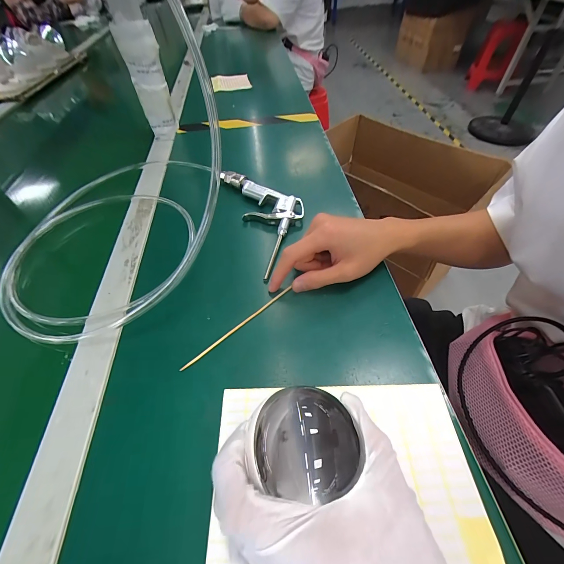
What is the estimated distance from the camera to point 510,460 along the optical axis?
312mm

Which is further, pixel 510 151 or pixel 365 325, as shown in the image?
pixel 510 151

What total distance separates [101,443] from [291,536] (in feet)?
0.606

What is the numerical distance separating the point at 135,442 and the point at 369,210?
88.9 centimetres

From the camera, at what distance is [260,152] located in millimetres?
752

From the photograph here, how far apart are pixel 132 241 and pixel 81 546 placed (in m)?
0.313

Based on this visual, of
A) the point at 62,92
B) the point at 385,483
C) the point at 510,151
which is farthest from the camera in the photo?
the point at 510,151

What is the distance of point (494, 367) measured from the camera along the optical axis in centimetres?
35.1

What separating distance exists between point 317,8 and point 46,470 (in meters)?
1.641

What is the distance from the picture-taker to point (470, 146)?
2095mm

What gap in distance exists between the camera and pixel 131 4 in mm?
484

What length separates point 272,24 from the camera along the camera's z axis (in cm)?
138.1

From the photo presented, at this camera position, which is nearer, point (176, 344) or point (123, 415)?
point (123, 415)

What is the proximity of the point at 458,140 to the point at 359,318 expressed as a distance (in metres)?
2.412

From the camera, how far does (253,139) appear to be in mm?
694

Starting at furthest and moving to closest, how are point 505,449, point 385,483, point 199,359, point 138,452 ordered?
point 505,449 > point 199,359 > point 138,452 > point 385,483

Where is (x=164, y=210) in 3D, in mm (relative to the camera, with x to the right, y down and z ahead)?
(-187, -113, 449)

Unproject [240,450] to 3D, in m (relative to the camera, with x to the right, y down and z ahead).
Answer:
(-0.024, 0.099, 0.165)

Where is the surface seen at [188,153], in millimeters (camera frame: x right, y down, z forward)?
(-214, -292, 646)

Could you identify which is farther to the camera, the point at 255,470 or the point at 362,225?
the point at 362,225

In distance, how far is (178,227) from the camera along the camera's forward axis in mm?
470

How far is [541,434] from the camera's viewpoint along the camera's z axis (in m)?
0.299

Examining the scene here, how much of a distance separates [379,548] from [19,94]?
3.993 ft
